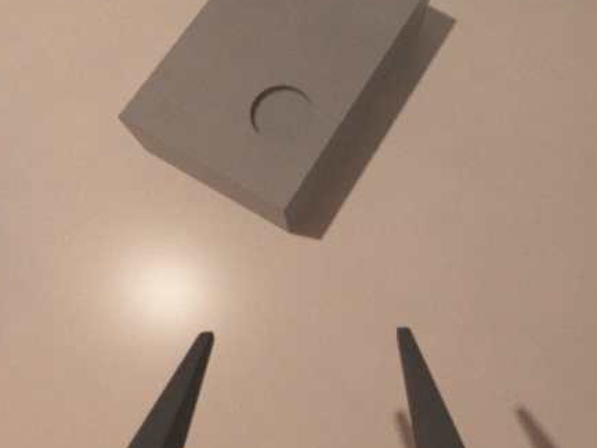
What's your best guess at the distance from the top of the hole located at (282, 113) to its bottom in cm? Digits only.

0.5

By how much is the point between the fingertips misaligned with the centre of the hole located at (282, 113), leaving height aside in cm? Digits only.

14.4

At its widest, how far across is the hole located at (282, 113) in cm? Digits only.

4.0

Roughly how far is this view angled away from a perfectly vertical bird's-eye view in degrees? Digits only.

18

